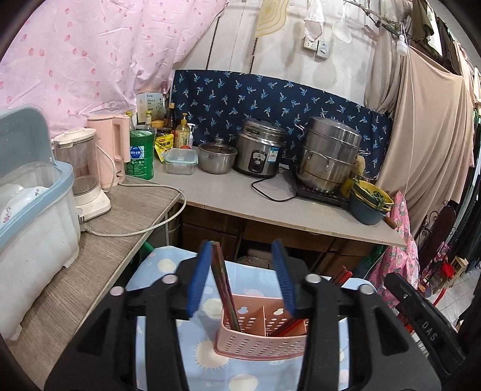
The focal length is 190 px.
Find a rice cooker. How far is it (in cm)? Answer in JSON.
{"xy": [261, 141], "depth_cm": 81.3}
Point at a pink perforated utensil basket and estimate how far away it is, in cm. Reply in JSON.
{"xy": [261, 315], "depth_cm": 24.3}
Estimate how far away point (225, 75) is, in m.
0.92
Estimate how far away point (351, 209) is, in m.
0.77
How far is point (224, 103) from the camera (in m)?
1.01
